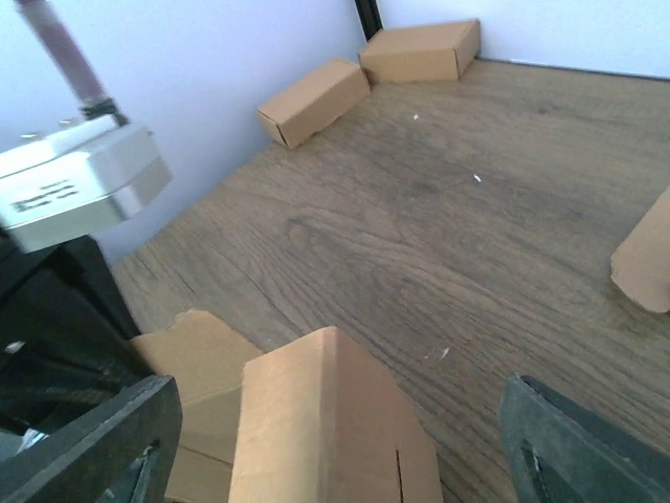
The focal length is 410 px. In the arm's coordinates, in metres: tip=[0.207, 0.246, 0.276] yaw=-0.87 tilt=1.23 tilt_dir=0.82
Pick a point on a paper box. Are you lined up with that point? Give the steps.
Paper box: pixel (331, 434)
Going straight down, the gripper lands: below the image
Offset right in the image: about -0.012 m
Offset up in the image: about 0.002 m
Image right, in the arm's axes = (cos(yaw), sin(yaw)) = (cos(-0.87), sin(-0.87)) = (0.645, -0.764)
Image up, in the arm's axes = (-sin(yaw), cos(yaw)) = (0.764, 0.645)
Move = offset right * image right + offset up * image up = -0.012 * (0.645, -0.764) + 0.002 * (0.764, 0.645) = (-0.006, 0.010) m
Goal = tip + move = (0.207, 0.246) + (-0.006, 0.010) = (0.201, 0.256) m
Distance to move = sqrt((-0.006)^2 + 0.010^2) = 0.012 m
Lined up (within 0.02 m)? 0.012 < 0.02, so yes
